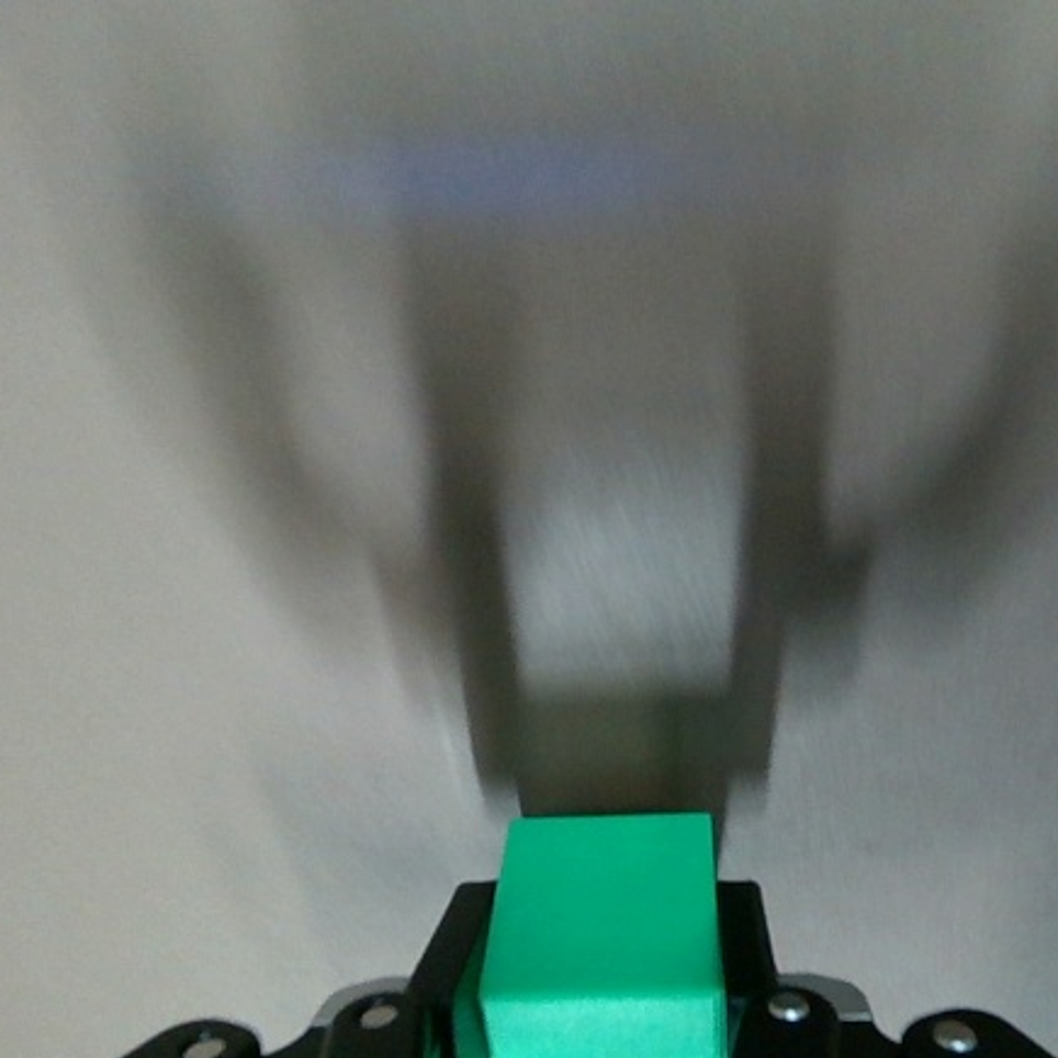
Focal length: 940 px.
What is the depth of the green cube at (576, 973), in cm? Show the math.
Actual size ≈ 3.4 cm
Endpoints: (481, 976), (720, 969)
Apparent size = √((720 - 481)² + (976 - 969)²) = 239 px
Distance = focal length × actual size / apparent size = 940 × 3.4 / 239 = 13.4 cm
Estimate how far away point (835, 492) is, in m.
0.14
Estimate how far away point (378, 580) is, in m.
0.15
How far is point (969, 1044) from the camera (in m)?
0.10
